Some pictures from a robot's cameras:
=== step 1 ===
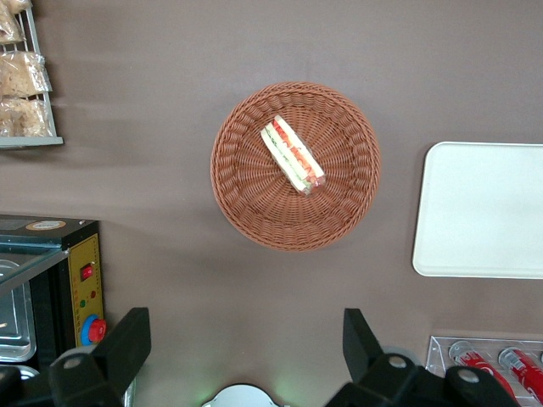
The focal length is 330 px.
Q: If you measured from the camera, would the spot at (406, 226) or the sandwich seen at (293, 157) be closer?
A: the sandwich seen at (293, 157)
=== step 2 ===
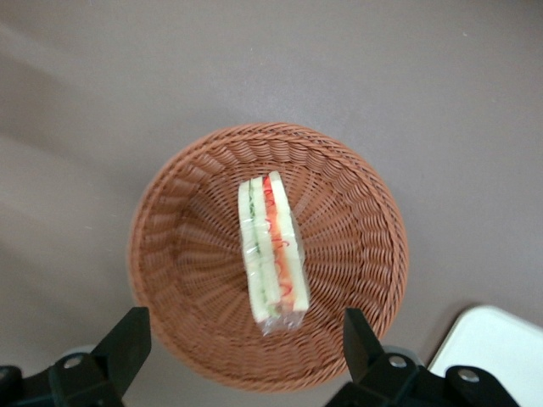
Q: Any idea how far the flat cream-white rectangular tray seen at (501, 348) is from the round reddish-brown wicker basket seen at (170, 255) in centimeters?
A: 42 cm
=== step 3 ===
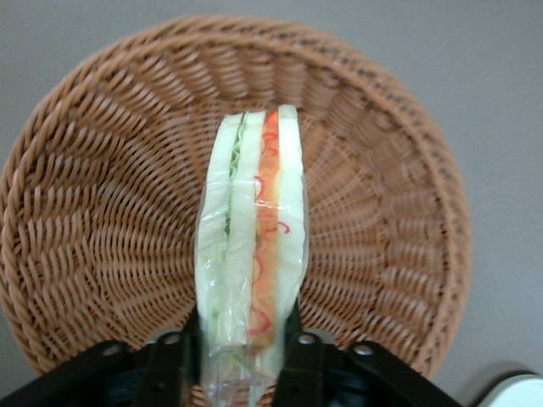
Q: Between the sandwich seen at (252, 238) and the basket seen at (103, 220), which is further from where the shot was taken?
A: the basket
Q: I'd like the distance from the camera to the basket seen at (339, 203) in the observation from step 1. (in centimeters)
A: 62 cm
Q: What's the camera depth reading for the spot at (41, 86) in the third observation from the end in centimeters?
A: 56 cm
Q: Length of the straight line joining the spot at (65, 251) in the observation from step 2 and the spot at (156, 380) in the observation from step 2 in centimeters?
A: 20 cm
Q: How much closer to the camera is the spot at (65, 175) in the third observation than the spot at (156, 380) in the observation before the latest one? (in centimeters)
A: 21 cm
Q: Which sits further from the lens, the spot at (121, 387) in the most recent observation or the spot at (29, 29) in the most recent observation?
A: the spot at (29, 29) in the most recent observation
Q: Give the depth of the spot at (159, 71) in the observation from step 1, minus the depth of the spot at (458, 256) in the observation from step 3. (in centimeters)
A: 39 cm
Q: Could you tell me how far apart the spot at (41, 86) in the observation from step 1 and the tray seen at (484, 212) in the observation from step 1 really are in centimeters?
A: 84 cm
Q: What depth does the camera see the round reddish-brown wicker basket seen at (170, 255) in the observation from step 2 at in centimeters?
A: 39 cm
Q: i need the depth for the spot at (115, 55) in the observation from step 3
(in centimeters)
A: 18 cm
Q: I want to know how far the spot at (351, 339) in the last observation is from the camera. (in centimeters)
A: 26 cm
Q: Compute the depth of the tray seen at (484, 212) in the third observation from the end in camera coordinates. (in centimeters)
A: 64 cm
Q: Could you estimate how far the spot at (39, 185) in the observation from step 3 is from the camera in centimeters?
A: 20 cm
